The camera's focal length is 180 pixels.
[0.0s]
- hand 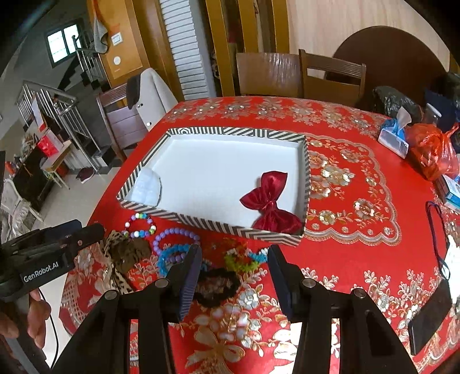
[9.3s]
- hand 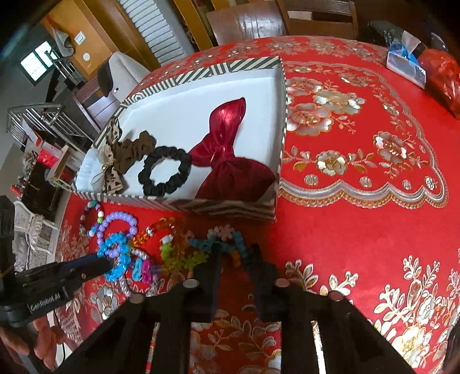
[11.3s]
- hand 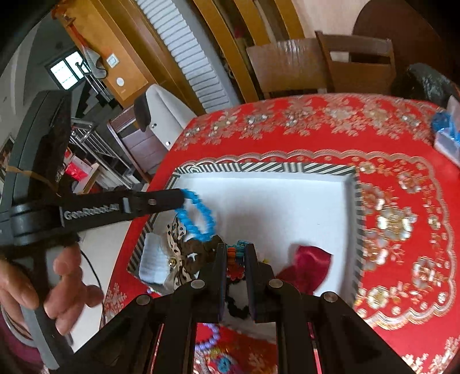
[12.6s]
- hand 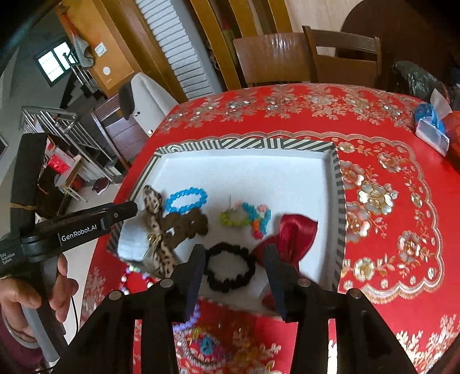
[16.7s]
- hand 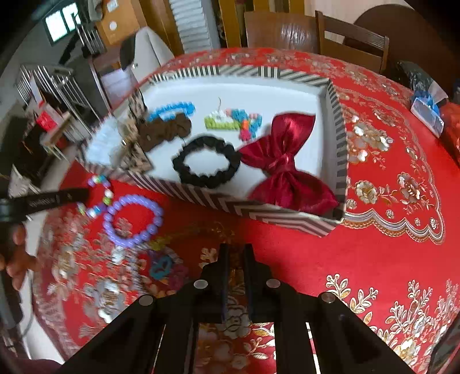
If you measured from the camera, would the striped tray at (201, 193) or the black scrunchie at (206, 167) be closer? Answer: Going with the striped tray.
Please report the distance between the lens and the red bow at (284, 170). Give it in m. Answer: Maybe 0.135 metres.
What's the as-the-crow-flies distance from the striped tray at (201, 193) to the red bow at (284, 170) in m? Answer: ~0.068 metres
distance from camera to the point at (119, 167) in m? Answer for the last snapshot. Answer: Depth: 0.170 metres.
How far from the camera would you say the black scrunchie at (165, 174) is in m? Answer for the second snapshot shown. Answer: Close to 0.185 metres.
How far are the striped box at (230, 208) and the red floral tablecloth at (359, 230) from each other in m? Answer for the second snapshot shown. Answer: 0.101 metres
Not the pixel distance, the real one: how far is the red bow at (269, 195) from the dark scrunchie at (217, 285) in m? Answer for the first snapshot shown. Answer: Straight line: 0.148 metres.
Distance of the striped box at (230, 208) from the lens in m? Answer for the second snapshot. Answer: About 0.118 metres from the camera.
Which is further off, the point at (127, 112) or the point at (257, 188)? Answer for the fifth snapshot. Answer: The point at (127, 112) is the farther one.
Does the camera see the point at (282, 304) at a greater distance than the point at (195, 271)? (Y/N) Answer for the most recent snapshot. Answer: N
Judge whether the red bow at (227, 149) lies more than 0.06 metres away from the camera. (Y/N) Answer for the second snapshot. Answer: Y
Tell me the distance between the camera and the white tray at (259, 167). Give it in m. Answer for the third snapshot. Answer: Its depth is about 0.272 metres.
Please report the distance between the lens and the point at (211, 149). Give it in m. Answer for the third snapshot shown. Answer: Around 0.405 metres.
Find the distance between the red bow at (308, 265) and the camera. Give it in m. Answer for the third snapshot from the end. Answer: The camera is 0.167 metres from the red bow at (308, 265).
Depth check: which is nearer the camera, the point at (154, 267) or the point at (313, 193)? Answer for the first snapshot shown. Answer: The point at (154, 267), by the look of it.
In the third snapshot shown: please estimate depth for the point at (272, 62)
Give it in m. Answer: 0.630 metres.
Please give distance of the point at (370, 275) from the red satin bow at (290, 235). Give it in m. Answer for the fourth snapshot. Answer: Estimated: 0.115 metres.
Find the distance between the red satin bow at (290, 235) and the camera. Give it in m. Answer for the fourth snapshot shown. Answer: I'd say 0.174 metres.
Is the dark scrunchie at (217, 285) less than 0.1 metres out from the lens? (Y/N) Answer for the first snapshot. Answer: N
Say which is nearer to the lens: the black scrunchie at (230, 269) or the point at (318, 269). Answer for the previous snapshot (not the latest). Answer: The point at (318, 269), I think.
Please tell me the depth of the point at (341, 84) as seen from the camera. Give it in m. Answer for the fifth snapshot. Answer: Approximately 0.240 metres.
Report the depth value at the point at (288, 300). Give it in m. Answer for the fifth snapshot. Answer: 0.063 metres.
